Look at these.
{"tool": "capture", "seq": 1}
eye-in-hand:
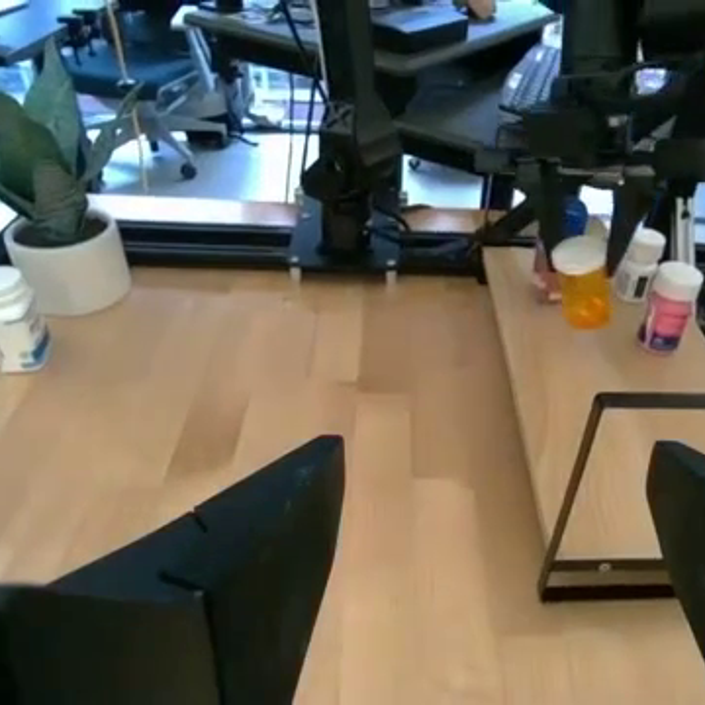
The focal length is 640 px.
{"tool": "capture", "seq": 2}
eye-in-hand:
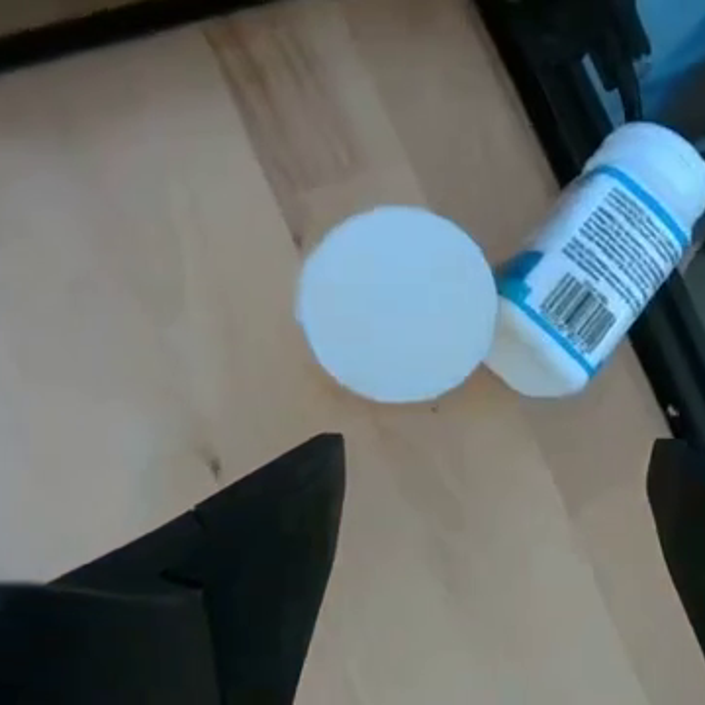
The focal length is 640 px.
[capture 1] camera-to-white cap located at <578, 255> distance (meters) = 0.530
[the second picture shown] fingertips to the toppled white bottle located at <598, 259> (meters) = 0.096
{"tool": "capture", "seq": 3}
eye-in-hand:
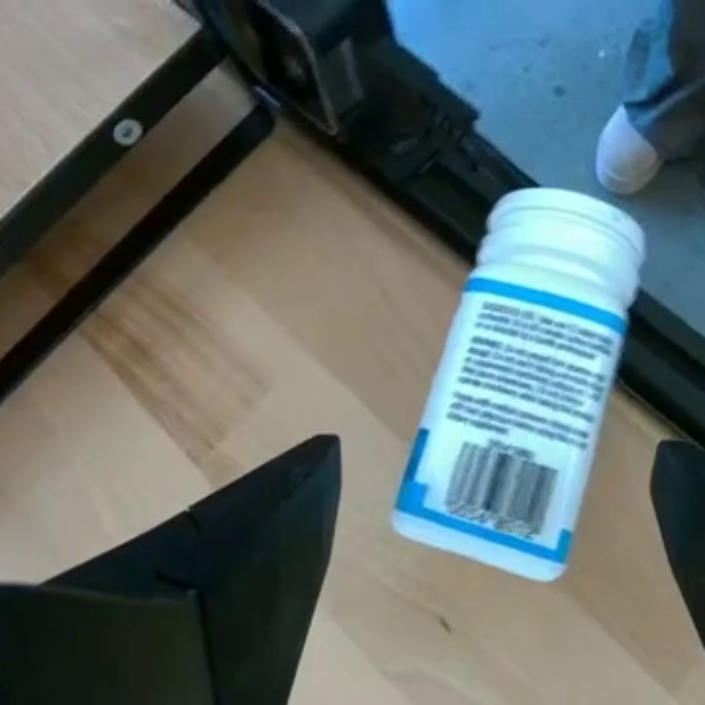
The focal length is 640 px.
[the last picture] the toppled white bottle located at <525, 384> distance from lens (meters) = 0.139
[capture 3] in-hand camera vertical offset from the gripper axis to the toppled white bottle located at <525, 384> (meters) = 0.002 up
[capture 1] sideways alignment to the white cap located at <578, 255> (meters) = 0.102 right
